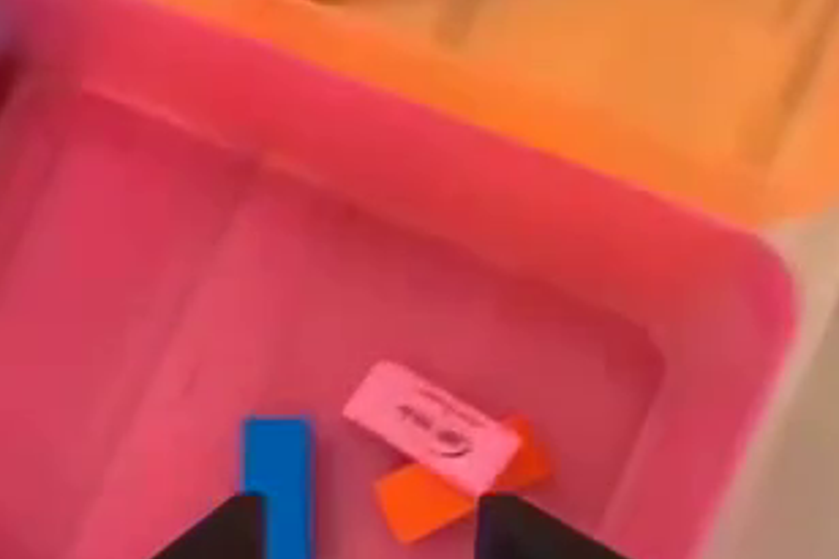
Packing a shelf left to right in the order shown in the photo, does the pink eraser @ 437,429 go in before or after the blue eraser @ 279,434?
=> After
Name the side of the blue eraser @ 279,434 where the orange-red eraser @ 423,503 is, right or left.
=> Right
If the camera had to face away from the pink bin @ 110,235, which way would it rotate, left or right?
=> Right
